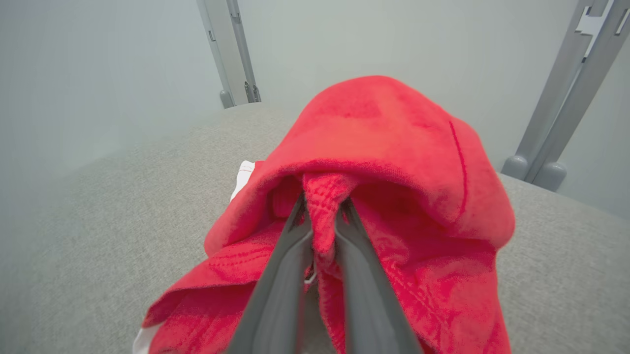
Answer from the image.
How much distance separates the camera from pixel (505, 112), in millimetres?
Looks like 474 mm.
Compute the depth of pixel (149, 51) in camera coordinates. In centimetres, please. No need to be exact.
76 cm or so.
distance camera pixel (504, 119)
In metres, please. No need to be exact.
The depth is 0.48 m.
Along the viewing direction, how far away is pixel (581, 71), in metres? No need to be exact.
Pixel (581, 71) sits about 0.37 m away.
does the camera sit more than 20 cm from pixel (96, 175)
yes
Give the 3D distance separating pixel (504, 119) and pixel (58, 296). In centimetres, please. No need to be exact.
The distance is about 70 cm.
